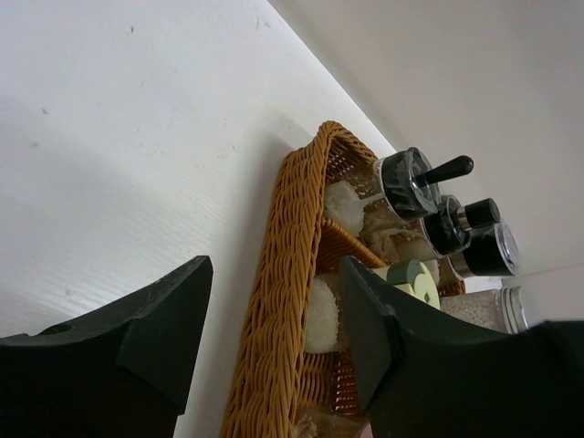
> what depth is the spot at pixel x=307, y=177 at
29.9 cm
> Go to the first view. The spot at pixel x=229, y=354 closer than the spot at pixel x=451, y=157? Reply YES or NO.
YES
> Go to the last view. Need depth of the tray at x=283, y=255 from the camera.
27.2 cm
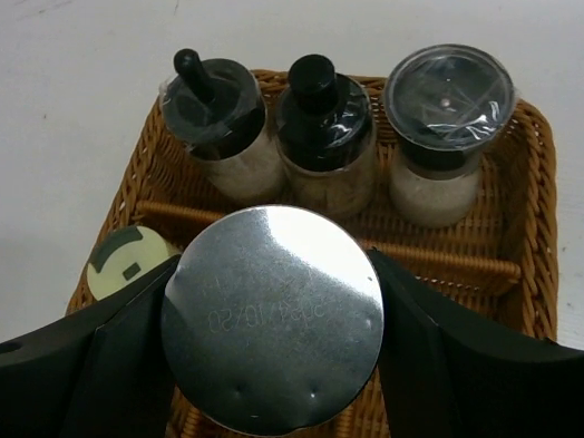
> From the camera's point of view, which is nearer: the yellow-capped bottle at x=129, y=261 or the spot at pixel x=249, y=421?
the spot at pixel x=249, y=421
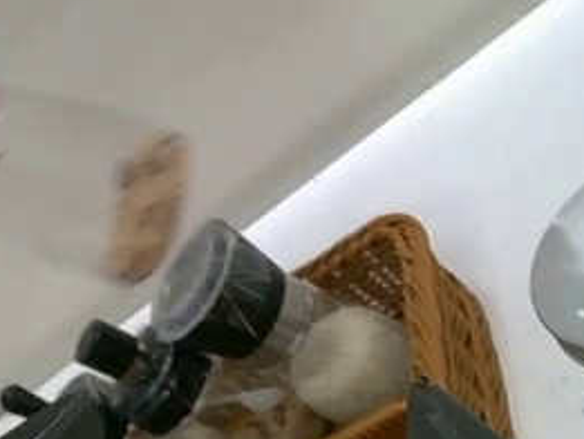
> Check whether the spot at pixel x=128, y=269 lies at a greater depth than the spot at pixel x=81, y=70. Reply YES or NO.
NO
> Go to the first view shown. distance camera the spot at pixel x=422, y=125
60.4 cm
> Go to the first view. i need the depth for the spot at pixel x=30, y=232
18.7 cm
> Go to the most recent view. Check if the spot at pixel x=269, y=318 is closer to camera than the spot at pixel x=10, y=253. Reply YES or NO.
YES
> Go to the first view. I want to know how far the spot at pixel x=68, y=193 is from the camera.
20.7 cm
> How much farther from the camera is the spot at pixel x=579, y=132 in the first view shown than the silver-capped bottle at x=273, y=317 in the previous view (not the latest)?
44.1 cm
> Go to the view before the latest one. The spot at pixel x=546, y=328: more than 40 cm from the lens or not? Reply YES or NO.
NO
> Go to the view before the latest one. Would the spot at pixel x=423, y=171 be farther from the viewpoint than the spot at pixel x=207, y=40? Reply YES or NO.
NO
